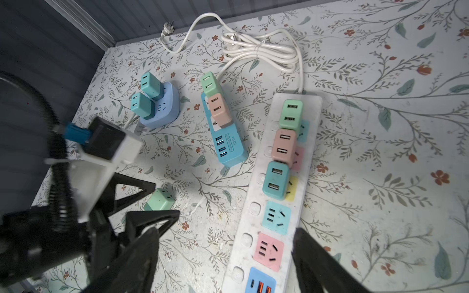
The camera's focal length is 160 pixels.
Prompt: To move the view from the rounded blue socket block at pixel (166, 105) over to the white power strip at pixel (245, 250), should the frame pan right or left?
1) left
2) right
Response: 2

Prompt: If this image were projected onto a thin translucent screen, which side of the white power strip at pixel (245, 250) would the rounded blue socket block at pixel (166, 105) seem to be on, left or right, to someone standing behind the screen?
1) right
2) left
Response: 1

